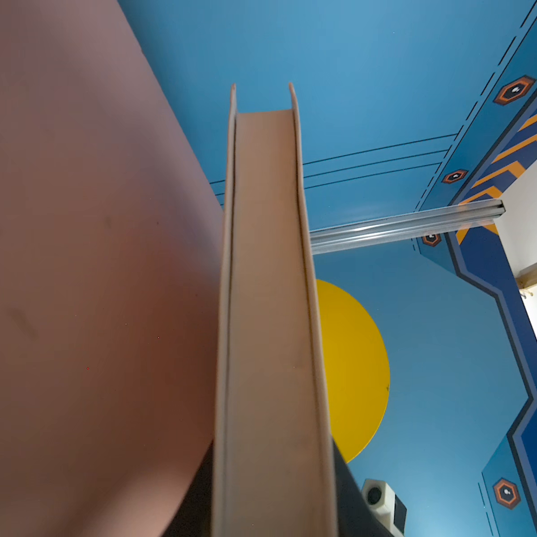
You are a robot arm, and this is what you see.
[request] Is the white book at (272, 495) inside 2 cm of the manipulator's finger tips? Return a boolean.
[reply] False
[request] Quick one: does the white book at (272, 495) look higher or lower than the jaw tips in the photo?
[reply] Lower
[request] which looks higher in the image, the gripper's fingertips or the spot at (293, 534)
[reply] The gripper's fingertips
